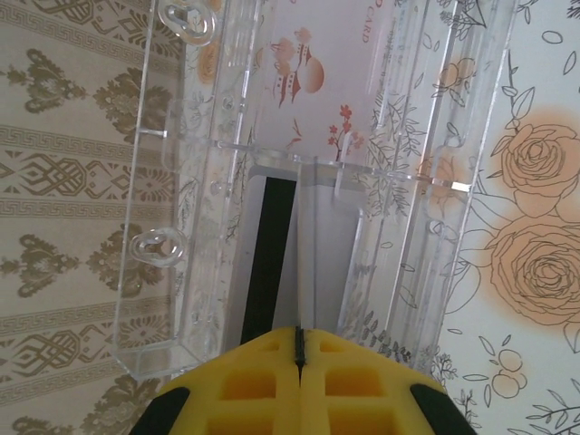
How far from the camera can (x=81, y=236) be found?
294 millimetres

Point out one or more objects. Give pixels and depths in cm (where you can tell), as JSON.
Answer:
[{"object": "black-striped credit card", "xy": [269, 263]}, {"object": "pale pink card", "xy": [314, 63], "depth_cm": 12.8}]

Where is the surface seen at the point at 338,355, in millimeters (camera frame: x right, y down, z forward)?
(10, 29, 75)

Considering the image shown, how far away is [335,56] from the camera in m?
0.134

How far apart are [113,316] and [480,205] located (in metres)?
0.308

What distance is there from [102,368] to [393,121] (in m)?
0.315

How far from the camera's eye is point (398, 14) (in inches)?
6.70

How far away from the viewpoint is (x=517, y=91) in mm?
137

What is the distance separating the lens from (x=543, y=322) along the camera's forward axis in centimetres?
12.9

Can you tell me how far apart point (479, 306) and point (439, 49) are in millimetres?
113

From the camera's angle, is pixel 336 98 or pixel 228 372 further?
pixel 336 98

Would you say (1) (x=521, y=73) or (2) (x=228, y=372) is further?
(1) (x=521, y=73)

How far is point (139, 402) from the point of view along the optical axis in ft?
1.097

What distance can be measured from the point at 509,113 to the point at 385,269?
0.085 metres

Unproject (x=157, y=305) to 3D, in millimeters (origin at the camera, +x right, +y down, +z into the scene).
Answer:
(-132, 85, 342)

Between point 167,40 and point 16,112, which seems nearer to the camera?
point 16,112

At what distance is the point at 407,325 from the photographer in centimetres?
16.5

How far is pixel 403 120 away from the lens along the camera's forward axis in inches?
6.59
